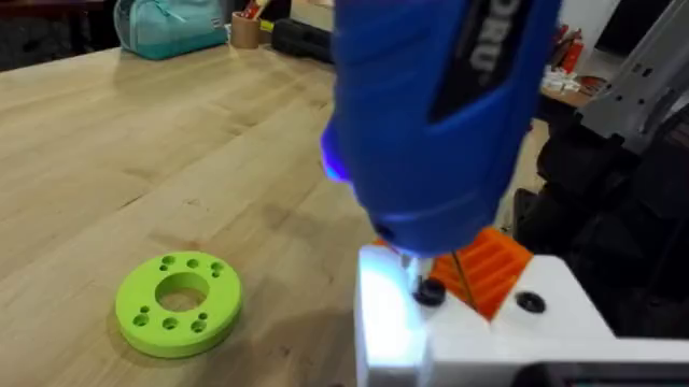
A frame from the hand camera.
Depth reading at the spot at pixel (283, 218)?
0.425 m
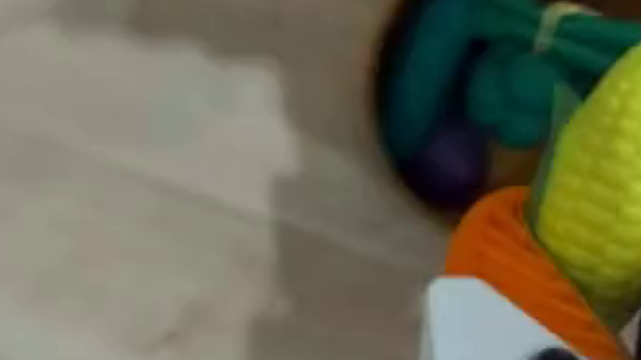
Depth reading at the spot at pixel (425, 119)?
0.313 m
